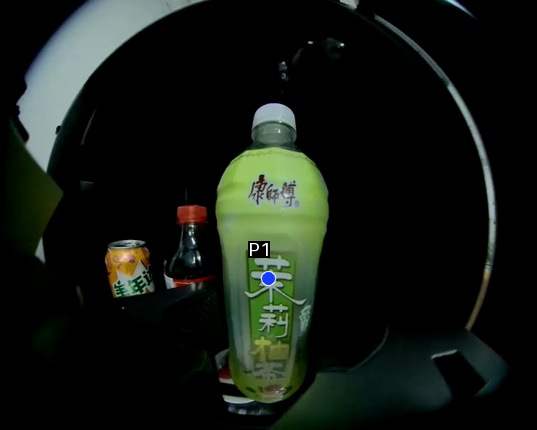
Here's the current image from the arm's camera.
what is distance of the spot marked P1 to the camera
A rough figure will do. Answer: Roughly 61 millimetres
